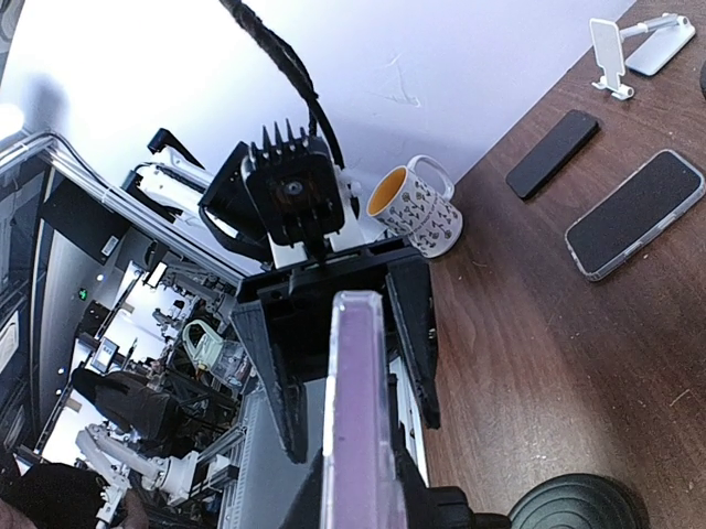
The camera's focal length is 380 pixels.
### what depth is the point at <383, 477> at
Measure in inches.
Around 2.0 in.

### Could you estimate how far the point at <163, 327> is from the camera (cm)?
Close to 355.7 cm.

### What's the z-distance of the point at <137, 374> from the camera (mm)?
About 2780 mm.

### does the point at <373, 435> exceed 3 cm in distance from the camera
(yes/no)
yes

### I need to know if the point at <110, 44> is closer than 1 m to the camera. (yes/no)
yes

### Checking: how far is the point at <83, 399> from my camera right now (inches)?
Roughly 102.6 in.

